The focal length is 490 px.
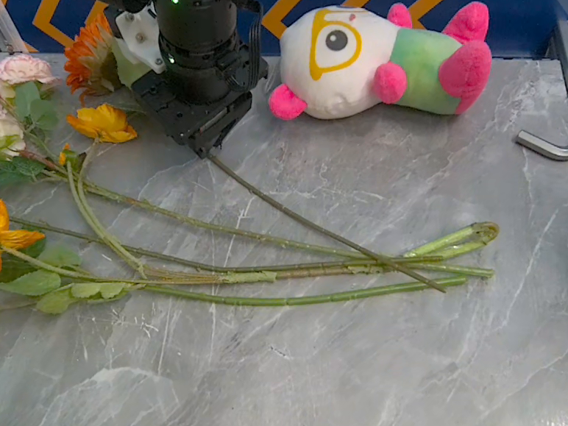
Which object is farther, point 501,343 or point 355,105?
point 355,105

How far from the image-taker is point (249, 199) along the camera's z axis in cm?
45.9

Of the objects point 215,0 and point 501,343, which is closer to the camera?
point 215,0

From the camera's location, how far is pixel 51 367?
376mm

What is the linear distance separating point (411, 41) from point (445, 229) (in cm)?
16.5

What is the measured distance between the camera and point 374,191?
45.2 cm

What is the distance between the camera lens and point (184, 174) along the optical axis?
48.5 cm

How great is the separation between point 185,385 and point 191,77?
0.214 metres

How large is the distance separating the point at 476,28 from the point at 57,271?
1.385 ft

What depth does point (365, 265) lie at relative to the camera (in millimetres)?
401

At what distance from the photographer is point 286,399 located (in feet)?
1.137

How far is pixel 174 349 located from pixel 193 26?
0.220m

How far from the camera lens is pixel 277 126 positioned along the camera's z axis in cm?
51.5

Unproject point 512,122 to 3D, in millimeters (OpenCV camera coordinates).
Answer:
(218, -80, 488)

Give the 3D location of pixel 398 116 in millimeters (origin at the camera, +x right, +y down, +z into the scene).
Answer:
(113, -89, 506)

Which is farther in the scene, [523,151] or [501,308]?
[523,151]

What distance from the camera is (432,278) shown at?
39.3cm

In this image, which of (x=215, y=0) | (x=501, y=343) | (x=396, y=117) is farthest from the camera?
(x=396, y=117)

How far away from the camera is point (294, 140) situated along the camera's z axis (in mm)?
501

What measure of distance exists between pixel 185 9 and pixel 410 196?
0.240m

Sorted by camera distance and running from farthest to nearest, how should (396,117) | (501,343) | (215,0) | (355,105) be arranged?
(396,117) → (355,105) → (501,343) → (215,0)

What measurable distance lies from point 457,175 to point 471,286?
10.9cm

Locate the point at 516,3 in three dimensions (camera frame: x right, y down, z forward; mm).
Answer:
(254, -215, 567)
